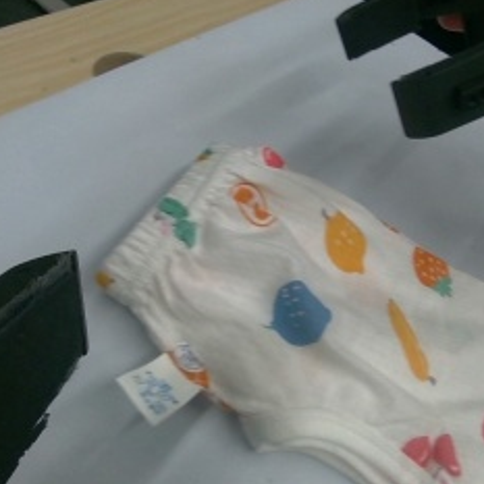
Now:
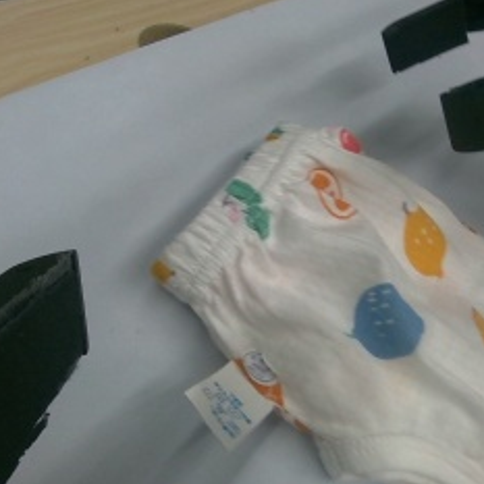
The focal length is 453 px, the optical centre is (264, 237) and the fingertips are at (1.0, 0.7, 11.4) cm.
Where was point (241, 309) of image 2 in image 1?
[171, 308]
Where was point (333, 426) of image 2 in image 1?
[251, 404]
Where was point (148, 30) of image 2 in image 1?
[102, 59]
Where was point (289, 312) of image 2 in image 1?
[212, 309]
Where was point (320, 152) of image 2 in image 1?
[244, 170]
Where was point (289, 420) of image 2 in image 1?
[215, 401]
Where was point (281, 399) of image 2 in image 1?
[207, 383]
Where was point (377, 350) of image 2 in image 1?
[293, 338]
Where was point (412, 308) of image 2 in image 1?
[320, 301]
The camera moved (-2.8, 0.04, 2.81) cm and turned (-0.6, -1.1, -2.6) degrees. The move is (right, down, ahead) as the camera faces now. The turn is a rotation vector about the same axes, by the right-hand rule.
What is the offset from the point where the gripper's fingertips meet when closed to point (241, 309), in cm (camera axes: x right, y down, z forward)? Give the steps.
Same point in image 1: (171, 308)
Lens distortion: small
Without the rotation = (171, 308) rotated by (0.6, 1.1, 2.6) degrees = (177, 299)
Disparity in x = 177 − 241 = -64 px
Pixels from centre = 177 − 264 = -87 px
Depth = (focal length × move right − pixels from centre × move ahead) ÷ disparity = (453 × (-2.8) − (-87) × 2.81) ÷ (-64) = (-1268.4 − (-244.47)) ÷ (-64) = -1023.93 ÷ (-64) = 16.0 cm
Right of the camera = (x − centre x) × depth ÷ focal length = (241 − 264) × 16.0 ÷ 453 = -0.8 cm
Down from the camera = (y − centre y) × depth ÷ focal length = (309 − 237) × 16.0 ÷ 453 = 2.5 cm
From the fingertips = (right, down, depth) − fingertips = (-0.8, 2.5, 16.0) − (1.0, 0.7, 11.4) = (-1.8, 1.8, 4.6) cm
Between the fingers? no
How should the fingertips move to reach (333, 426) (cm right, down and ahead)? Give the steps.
Same point in image 1: (251, 404)
Lens distortion: small
Without the rotation = (251, 404) rotated by (0.6, 1.1, 2.6) degrees = (252, 398)
Disparity in x = 252 − 333 = -81 px
Pixels from centre = 252 − 264 = -12 px
Depth = (focal length × move right − pixels from centre × move ahead) ÷ disparity = (453 × (-2.8) − (-12) × 2.81) ÷ (-81) = (-1268.4 − (-33.72)) ÷ (-81) = -1234.68 ÷ (-81) = 15.2 cm
Right of the camera = (x − centre x) × depth ÷ focal length = (333 − 264) × 15.2 ÷ 453 = 2.3 cm
Down from the camera = (y − centre y) × depth ÷ focal length = (426 − 237) × 15.2 ÷ 453 = 6.3 cm
From the fingertips = (right, down, depth) − fingertips = (2.3, 6.3, 15.2) − (1.0, 0.7, 11.4) = (1.3, 5.6, 3.8) cm
Between the fingers? no
